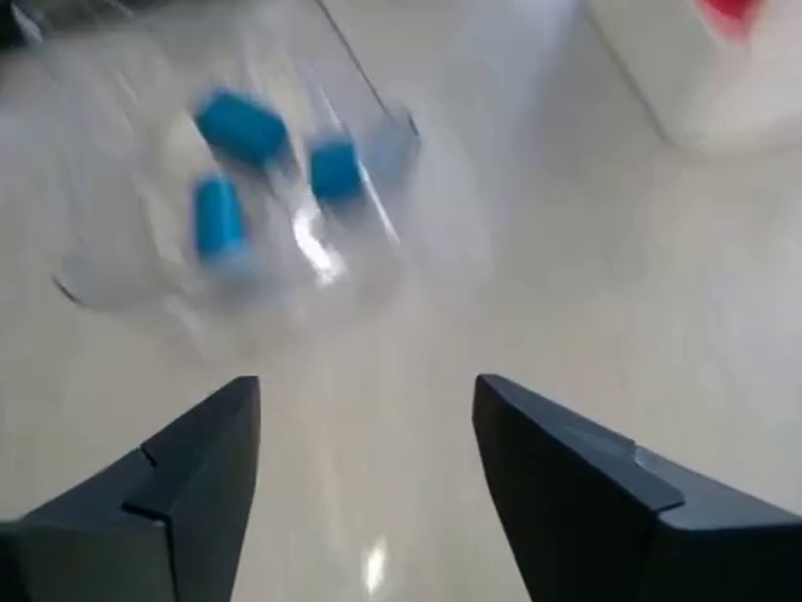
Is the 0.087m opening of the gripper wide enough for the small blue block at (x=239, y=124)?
yes
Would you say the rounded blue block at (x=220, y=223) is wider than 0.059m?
no
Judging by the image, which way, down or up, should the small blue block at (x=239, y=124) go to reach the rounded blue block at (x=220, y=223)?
down
